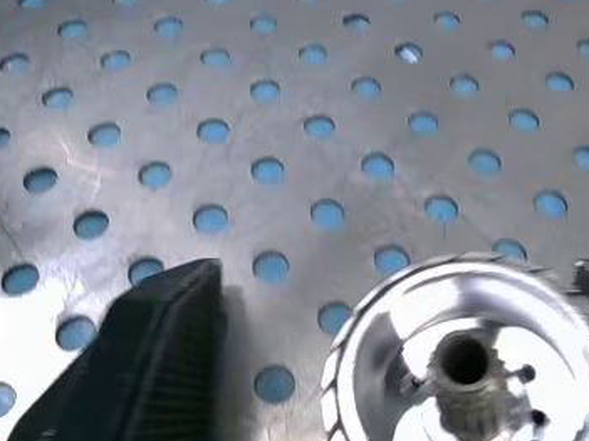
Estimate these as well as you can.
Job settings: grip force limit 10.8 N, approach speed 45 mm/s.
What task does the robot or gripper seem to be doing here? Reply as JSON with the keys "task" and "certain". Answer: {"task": "possibly approaching or handling a round silver metal part on a perforated metal surface", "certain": false}
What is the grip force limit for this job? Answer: 10.8 N
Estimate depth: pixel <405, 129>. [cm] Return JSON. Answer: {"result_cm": 12.8}
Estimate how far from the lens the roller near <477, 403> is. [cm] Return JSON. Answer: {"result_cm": 8.2}
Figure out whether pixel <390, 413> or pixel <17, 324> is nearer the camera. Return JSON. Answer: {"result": "pixel <390, 413>"}
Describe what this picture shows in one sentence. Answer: A shiny, round metal part with a ridged rim and a hollow center post sits at the lower right over a grey metal sheet full of round holes that look blue, with a dark ridged object at the lower left.
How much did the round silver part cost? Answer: I can't tell its price from the photo.
